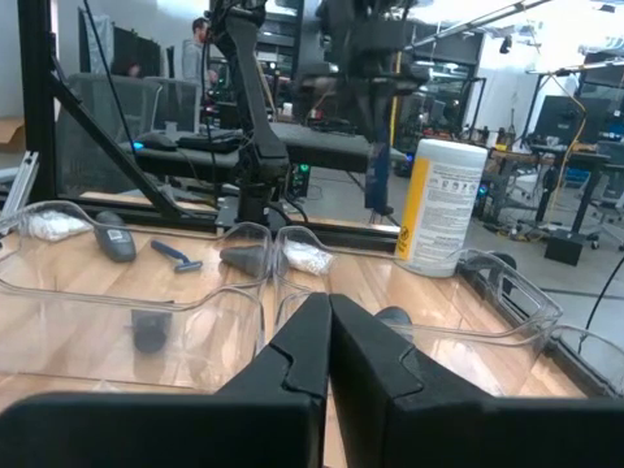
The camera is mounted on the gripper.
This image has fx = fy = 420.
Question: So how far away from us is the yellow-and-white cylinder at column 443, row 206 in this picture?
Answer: 66.8 centimeters

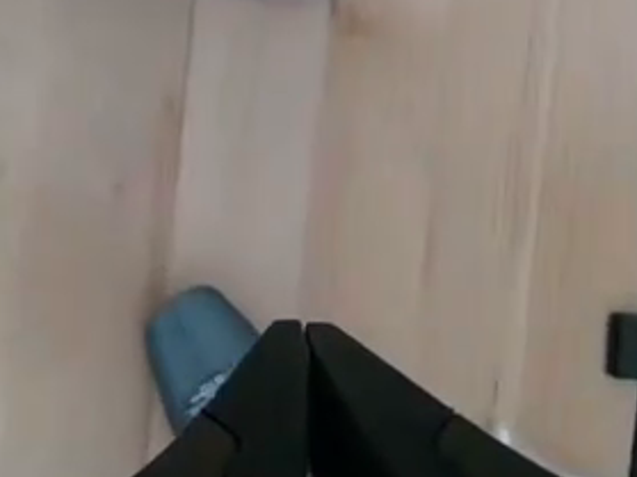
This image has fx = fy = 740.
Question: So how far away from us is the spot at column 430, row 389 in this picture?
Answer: 27.3 centimeters

